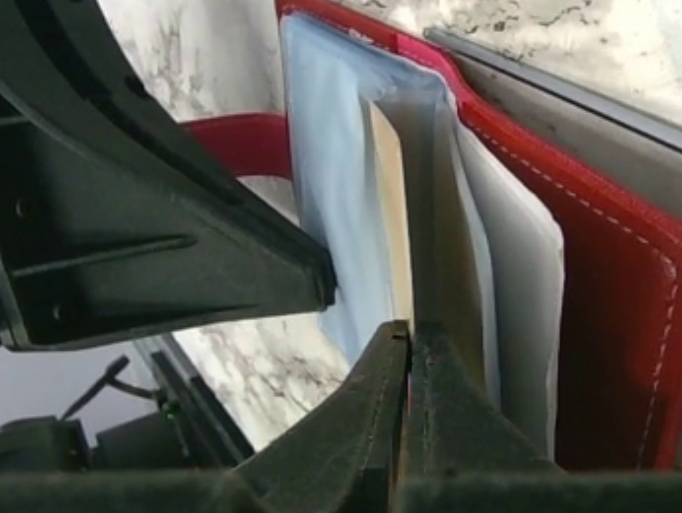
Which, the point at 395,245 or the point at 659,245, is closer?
the point at 659,245

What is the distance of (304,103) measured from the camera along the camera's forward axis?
7.88 inches

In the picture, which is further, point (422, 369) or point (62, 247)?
point (62, 247)

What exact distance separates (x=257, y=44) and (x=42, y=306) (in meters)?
0.103

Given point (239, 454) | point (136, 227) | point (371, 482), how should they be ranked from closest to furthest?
point (371, 482), point (136, 227), point (239, 454)

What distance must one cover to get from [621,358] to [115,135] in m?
0.145

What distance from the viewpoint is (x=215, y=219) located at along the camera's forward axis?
20.4 centimetres

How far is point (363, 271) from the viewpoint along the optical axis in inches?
7.62

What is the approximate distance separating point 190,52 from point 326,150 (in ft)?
0.513

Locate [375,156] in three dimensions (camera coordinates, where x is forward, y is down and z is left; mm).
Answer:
(174, -22, -8)

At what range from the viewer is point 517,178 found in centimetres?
12.8

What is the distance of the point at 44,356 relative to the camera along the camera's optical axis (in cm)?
82.1

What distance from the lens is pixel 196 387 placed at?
0.547 meters

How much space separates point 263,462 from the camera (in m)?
0.085

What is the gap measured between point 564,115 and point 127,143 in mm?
121

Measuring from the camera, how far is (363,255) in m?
0.192

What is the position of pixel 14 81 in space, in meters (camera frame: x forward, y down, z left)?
(0.194, -0.042, 0.077)

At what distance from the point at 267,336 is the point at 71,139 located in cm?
16.5

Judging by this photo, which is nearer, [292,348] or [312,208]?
[312,208]

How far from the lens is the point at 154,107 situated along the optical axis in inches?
8.98

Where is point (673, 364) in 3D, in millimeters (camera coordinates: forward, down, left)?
(101, 15, -45)

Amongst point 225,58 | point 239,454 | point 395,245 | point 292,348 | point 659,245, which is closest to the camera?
point 659,245

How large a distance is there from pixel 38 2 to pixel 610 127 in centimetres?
16.3
